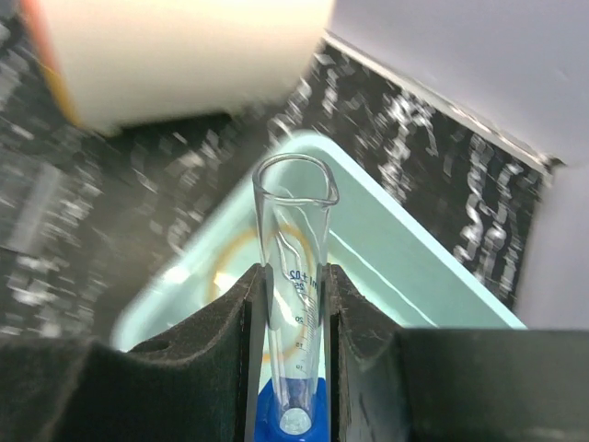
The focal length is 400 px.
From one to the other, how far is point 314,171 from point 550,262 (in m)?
0.518

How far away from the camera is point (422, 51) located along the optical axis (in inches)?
19.32

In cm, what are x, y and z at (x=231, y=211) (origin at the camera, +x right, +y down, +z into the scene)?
(-4.2, -0.6, 27.1)

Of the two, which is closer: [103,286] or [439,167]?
[103,286]

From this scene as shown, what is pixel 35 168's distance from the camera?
0.351 m

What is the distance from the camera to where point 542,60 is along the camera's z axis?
438 mm

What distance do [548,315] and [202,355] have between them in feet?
1.885

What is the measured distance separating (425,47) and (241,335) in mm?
493

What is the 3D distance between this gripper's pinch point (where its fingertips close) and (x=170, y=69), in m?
0.173

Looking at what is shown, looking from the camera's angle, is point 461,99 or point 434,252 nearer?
point 434,252

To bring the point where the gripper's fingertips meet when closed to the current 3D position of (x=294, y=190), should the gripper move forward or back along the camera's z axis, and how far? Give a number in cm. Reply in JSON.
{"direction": "forward", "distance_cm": 2.7}

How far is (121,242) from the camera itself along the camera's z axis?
0.383m

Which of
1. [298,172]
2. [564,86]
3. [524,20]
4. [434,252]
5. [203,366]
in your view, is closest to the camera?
[203,366]

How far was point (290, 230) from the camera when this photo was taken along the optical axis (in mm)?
131

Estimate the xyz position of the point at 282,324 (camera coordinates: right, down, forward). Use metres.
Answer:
(-0.004, 0.037, 0.142)

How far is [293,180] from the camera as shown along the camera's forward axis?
173 mm

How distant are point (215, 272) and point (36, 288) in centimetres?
15.4

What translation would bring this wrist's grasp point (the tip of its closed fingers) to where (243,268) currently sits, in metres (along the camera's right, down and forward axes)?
(-0.052, 0.029, 0.261)

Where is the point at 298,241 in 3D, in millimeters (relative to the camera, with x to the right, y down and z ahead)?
(1, 7, 132)

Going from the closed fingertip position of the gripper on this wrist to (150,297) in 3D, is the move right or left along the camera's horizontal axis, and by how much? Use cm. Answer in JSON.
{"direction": "left", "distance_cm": 8.8}

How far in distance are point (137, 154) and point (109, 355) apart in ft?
1.285

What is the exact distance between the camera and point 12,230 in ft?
1.154

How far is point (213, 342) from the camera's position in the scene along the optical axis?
75mm

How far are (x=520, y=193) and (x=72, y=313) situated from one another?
0.567 metres

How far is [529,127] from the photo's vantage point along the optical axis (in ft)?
1.786

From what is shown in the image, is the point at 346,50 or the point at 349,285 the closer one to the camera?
the point at 349,285

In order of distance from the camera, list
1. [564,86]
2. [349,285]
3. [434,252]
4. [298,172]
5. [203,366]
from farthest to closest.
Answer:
1. [564,86]
2. [434,252]
3. [298,172]
4. [349,285]
5. [203,366]
